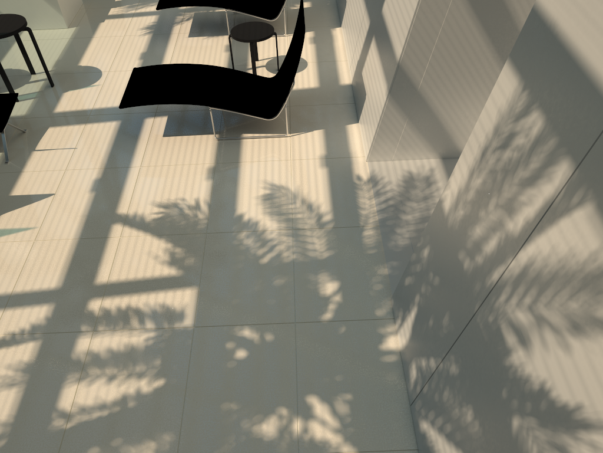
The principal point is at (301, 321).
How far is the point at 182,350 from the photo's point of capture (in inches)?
158

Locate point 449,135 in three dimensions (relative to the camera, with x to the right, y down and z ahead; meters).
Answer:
(1.53, -1.92, 5.30)

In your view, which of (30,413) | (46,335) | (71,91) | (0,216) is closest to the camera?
(30,413)

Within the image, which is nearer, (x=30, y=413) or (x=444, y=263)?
(x=444, y=263)

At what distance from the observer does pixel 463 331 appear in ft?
9.72

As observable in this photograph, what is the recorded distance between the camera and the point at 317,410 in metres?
3.65

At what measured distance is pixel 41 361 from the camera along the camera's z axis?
13.1 feet

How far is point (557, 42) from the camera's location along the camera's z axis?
7.68 ft

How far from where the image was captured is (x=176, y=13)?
26.9 feet

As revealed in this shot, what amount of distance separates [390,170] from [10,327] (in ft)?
12.8

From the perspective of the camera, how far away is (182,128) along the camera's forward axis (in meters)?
6.05

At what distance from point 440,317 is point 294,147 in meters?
3.25

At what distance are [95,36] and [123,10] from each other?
3.16ft

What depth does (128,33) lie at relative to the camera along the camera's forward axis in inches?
307

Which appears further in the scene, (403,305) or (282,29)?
(282,29)

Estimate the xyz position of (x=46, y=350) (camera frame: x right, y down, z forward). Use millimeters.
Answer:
(-2022, 225, 4066)

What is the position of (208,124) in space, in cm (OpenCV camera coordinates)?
(-110, -235, 610)

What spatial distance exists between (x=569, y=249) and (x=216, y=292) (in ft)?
9.57

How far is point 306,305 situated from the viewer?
427 cm

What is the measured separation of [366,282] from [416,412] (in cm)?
132

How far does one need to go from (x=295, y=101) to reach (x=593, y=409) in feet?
18.1

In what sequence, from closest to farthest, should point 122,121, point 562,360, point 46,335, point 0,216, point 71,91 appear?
point 562,360
point 46,335
point 0,216
point 122,121
point 71,91
